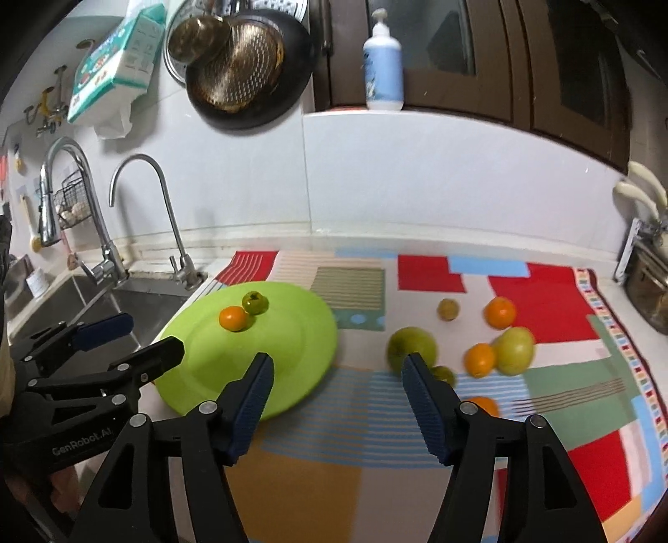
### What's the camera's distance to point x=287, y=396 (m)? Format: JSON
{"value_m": 0.210}

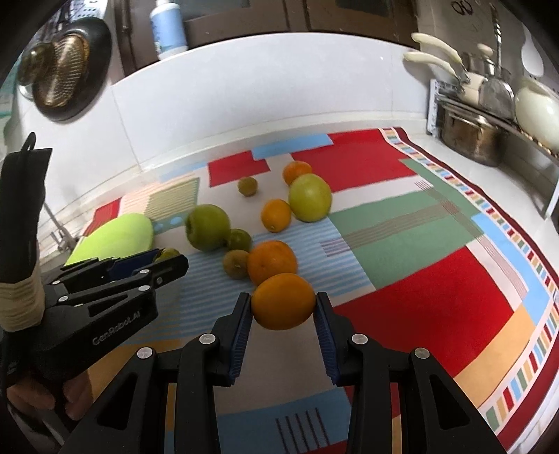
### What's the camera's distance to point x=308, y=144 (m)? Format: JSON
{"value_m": 0.388}

